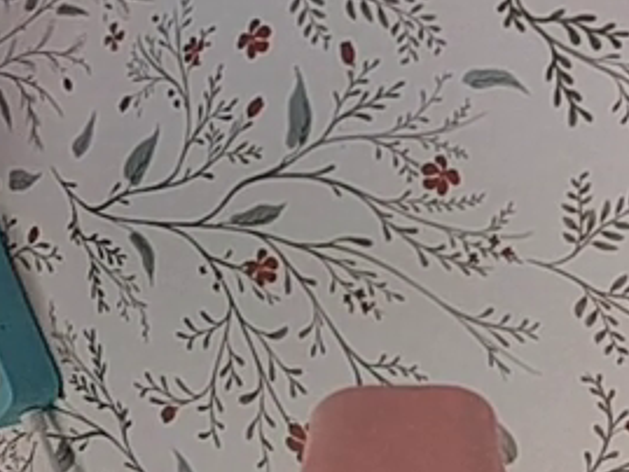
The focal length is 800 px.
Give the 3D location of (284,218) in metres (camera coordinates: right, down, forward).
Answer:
(-0.012, -0.007, 0.323)

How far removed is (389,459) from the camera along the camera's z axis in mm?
93

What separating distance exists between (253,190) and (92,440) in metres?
0.170

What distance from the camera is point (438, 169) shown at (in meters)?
0.283

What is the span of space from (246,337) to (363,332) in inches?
2.28

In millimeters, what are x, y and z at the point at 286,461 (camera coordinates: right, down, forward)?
(-13, 94, 326)

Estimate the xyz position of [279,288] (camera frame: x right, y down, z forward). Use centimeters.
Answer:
(-1.4, 2.1, 32.5)

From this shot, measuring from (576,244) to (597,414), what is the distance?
0.190ft

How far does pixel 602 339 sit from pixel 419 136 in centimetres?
9.8

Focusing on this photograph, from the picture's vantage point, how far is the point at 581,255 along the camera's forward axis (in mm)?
253

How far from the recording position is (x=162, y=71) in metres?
0.362

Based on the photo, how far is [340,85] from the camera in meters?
0.306

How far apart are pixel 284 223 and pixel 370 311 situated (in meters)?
0.053

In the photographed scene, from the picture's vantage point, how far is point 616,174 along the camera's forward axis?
0.245m

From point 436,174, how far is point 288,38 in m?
0.088

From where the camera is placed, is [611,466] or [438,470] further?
[611,466]

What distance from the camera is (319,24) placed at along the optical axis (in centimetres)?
31.1

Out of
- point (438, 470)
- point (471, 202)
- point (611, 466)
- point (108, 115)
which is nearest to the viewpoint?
point (438, 470)

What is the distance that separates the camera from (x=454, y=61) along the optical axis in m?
0.278

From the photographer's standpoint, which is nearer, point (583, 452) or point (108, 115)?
point (583, 452)

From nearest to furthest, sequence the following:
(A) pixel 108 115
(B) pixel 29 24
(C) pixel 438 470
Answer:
(C) pixel 438 470 < (A) pixel 108 115 < (B) pixel 29 24

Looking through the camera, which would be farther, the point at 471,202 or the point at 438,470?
the point at 471,202

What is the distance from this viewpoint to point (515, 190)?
26.6 cm
